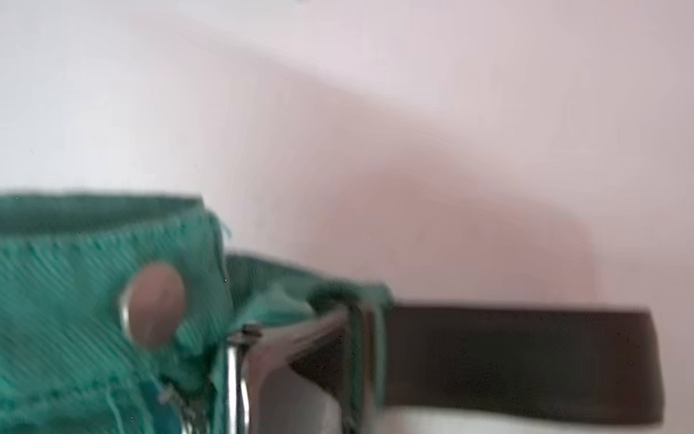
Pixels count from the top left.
The Euclidean distance from the surface at (245, 162) to the surface at (522, 22) measures 15.9cm.
Looking through the camera, the surface at (245, 162) is about 24.5cm away.
Along the camera's viewing axis, the surface at (159, 132) is 25.0cm out.
Relative to the camera, the surface at (227, 390) sits at a depth of 8.3cm.
